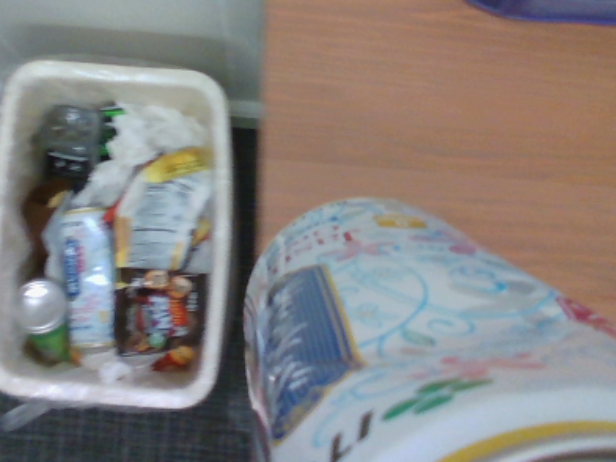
Operator: Find the depth of the rubbish @ x=41, y=299.
Robot: 0.922 meters, roughly.
Operator: What's the rubbish @ x=41, y=299's width?
Robot: 0.043 meters wide.
Operator: Looking at this picture, how long is the rubbish @ x=41, y=299?
Robot: Around 0.082 meters long.
